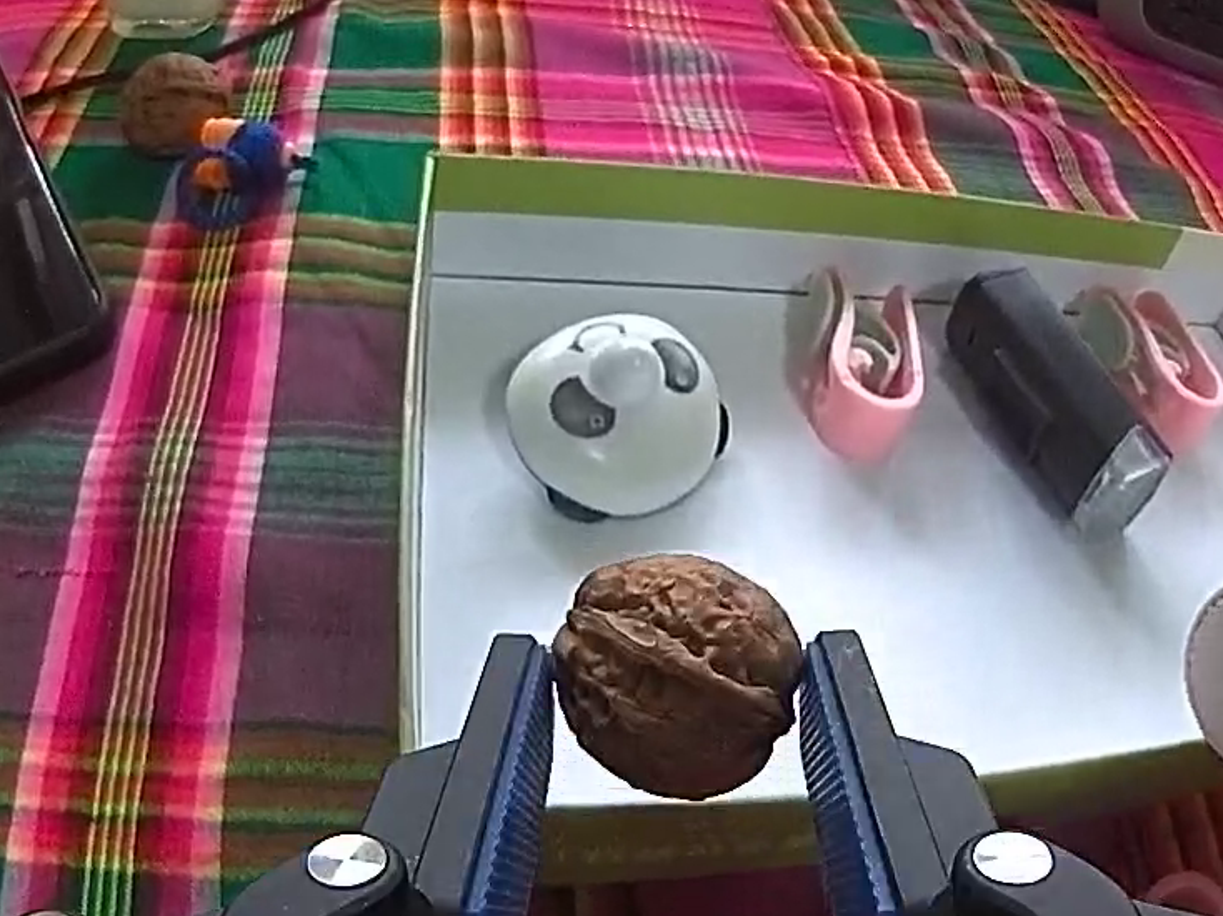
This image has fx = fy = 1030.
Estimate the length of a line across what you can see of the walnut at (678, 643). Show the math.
Physical size: about 2.8 cm
Opposite edges: (658, 793), (691, 557)
Size in the image = sqrt((691 - 658)^2 + (793 - 557)^2) = 238 px
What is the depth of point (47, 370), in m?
0.194
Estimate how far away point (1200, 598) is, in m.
0.214
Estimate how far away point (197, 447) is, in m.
0.193
